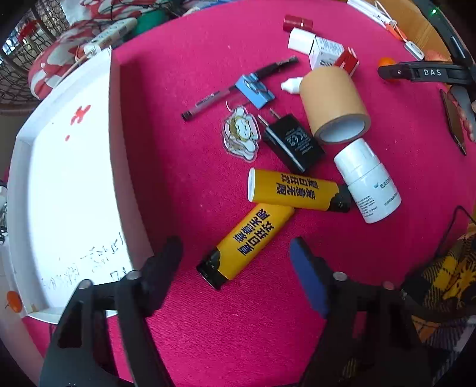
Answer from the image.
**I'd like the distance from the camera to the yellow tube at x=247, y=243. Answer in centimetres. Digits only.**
11.7

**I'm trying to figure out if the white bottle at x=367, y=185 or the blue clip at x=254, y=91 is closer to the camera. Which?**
white bottle

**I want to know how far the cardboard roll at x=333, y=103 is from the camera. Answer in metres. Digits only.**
0.100

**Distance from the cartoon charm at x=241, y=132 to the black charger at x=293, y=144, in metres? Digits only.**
0.039

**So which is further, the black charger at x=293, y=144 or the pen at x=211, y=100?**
pen

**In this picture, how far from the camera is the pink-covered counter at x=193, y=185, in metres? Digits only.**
0.138

